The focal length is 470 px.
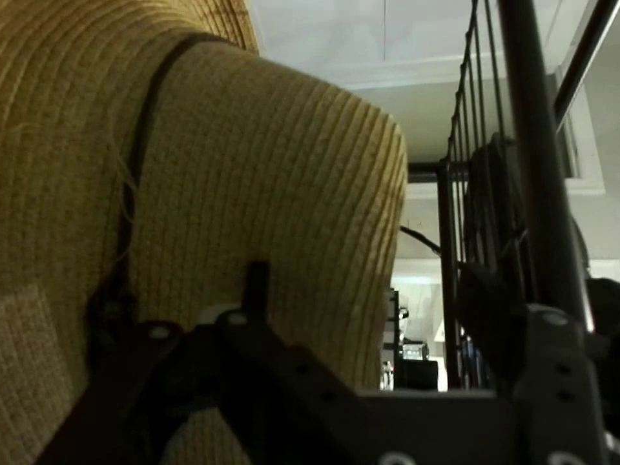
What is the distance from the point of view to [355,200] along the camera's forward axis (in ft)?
0.47

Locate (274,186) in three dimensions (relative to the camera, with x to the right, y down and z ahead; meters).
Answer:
(-0.011, -0.014, 0.145)

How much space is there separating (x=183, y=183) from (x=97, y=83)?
0.135 feet

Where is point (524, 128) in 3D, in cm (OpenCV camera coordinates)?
(7.9, -3.8, 18.2)

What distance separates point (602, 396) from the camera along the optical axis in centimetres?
12.0

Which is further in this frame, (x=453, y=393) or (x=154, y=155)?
(x=154, y=155)

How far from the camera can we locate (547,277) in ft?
0.52

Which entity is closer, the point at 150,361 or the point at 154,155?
the point at 150,361

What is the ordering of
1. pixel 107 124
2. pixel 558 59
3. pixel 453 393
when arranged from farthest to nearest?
1. pixel 558 59
2. pixel 107 124
3. pixel 453 393

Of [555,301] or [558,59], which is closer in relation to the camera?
[555,301]

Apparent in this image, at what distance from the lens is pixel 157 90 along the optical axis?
15.5cm

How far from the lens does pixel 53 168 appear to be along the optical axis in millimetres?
134

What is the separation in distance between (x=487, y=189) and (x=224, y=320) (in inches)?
8.85

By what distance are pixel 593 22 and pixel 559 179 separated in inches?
9.27

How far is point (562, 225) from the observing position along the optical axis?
16.3 cm

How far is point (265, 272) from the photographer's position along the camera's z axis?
0.15 metres

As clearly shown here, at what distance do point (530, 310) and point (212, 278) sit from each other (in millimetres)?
91

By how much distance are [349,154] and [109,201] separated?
7.6cm

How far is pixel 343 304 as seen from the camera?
0.465 feet

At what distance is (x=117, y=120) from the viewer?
14.6 cm

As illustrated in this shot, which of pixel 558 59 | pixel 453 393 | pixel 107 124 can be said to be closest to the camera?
pixel 453 393

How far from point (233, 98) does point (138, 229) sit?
5.3 centimetres

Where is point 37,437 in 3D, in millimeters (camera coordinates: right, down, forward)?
(-78, 59, 131)
